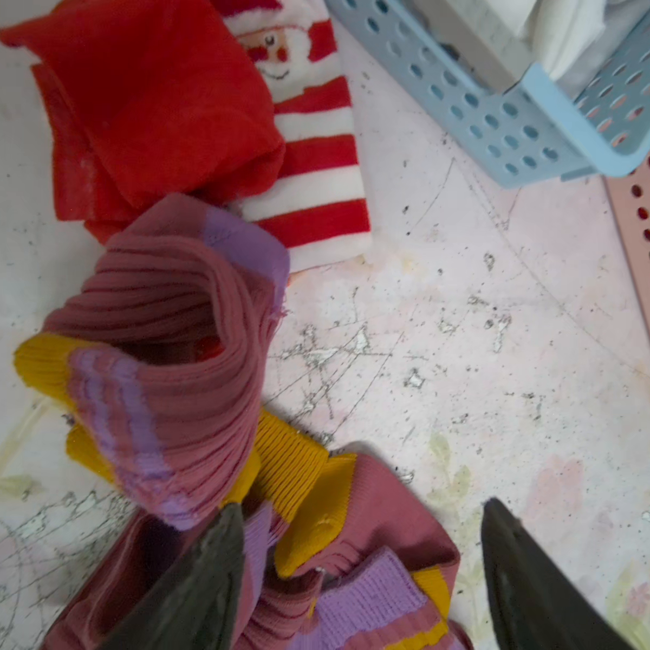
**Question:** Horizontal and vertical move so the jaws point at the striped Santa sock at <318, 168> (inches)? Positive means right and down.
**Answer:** (-0.8, -2.7)

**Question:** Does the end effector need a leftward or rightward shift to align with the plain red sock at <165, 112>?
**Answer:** left

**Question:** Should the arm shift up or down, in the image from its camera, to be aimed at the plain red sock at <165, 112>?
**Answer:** up

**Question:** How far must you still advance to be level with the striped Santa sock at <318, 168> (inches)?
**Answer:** 4.8

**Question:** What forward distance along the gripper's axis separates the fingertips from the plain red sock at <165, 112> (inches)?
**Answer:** 4.5

